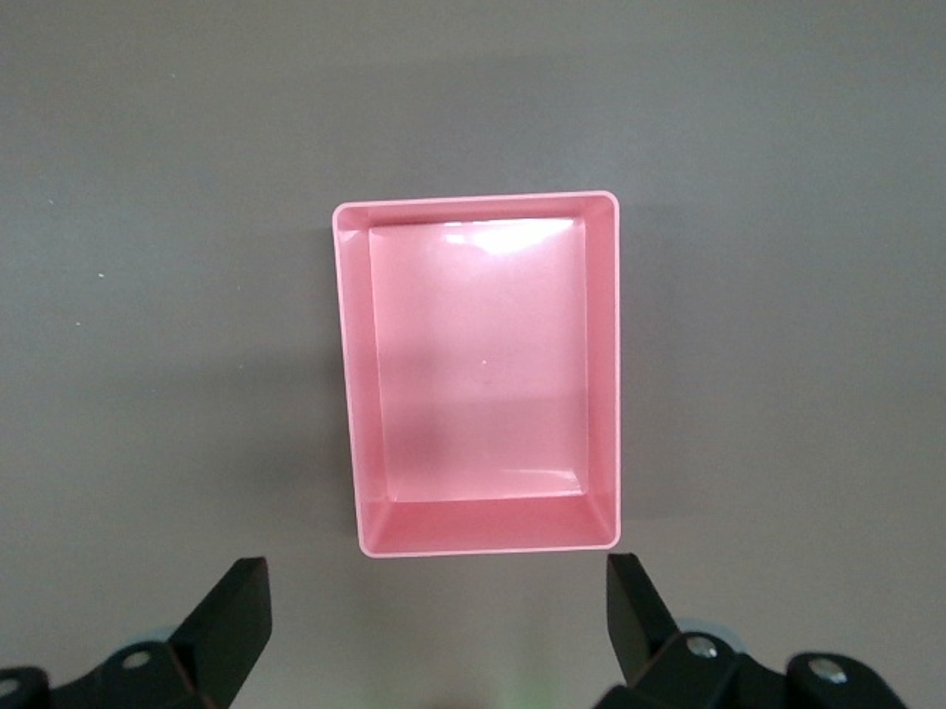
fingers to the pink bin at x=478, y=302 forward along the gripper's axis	437 millimetres
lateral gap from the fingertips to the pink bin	16 millimetres to the right
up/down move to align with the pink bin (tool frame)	66 millimetres up
